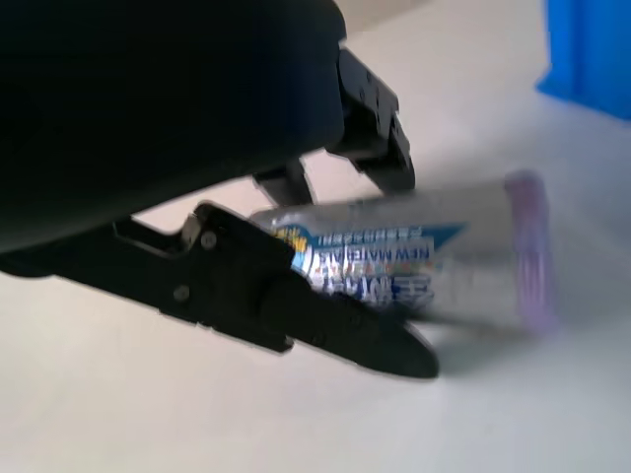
(1) Camera distance of the surface at (x=387, y=414) (centimeters)? Reply in plain English.
Solution: I'd estimate 14.9 centimetres.
(2) Is the surface at (x=430, y=114) more than 40 centimetres from where the picture was taken?
Solution: no
(3) How far away does the surface at (x=573, y=38) sit from the point where this was shot (centimeters)? Reply in plain English.
Solution: Roughly 18.5 centimetres from the viewpoint.
(4) Give me the depth of the surface at (x=231, y=364). (in centimeters) Reply in plain English.
Solution: Looks like 19.4 centimetres.
(5) I want to know how far the surface at (x=116, y=444) is from the camera. (in centimeters) Reply in plain English.
Solution: Looks like 20.0 centimetres.
(6) How far is the surface at (x=272, y=396) from me, looking through this camera (centimeters)? Reply in plain English.
Solution: The depth is 17.5 centimetres.
(7) What's the range from the camera to the surface at (x=443, y=98) (centimeters)? Reply in plain English.
Solution: 24.7 centimetres.
(8) What's the as-the-crow-flies distance from the surface at (x=116, y=444) to the surface at (x=430, y=114) (centimeters)? Reply in plain English.
Solution: About 26.0 centimetres apart.
